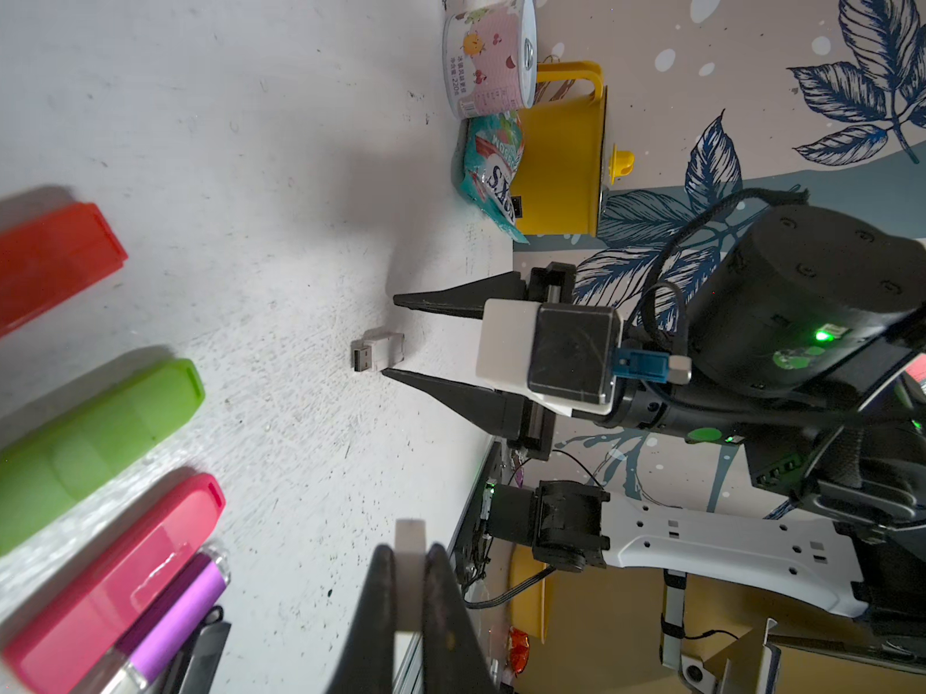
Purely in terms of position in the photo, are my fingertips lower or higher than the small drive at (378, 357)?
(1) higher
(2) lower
2
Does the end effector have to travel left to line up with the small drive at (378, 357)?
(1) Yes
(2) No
1
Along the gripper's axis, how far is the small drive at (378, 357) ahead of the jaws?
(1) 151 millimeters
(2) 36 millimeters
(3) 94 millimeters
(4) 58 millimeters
1
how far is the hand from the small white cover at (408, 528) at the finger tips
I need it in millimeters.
7 millimeters
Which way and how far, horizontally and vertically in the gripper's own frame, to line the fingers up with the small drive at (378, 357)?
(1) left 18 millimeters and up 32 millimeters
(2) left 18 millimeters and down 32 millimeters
2
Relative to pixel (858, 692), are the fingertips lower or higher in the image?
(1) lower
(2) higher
2
